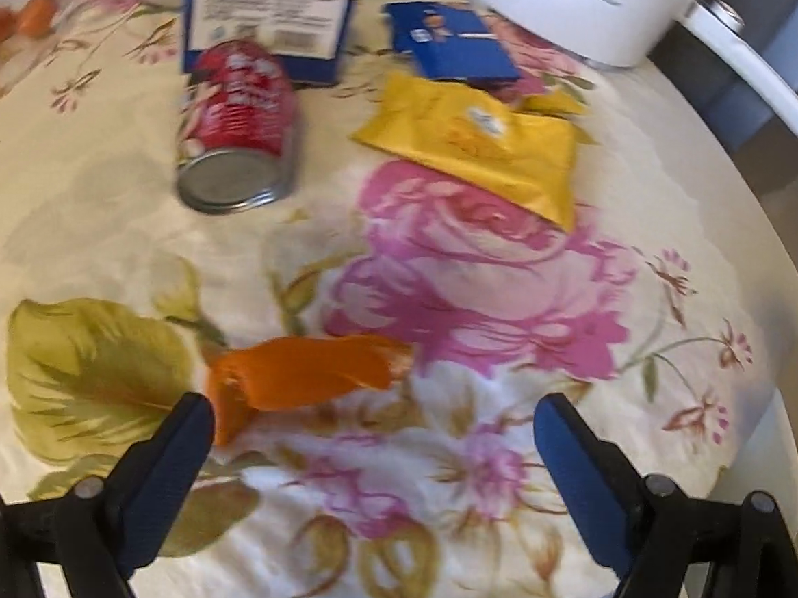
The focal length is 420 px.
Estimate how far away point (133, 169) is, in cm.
19.1
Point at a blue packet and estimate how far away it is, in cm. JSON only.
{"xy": [449, 42], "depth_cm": 23.2}
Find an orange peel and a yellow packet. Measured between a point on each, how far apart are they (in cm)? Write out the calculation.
Orange peel: at (309, 378), depth: about 13.6 cm
Yellow packet: at (475, 146), depth: about 21.4 cm
Offset across the image: about 13.2 cm
Depth offset = 21.4 - 13.6 = 7.8 cm
Distance = sqrt(offset across the image^2 + depth offset^2) = sqrt(13.2^2 + 7.8^2) = 15.3 cm
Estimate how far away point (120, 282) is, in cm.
16.9
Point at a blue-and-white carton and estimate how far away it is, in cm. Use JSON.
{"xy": [268, 22], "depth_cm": 18.3}
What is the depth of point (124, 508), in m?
0.062
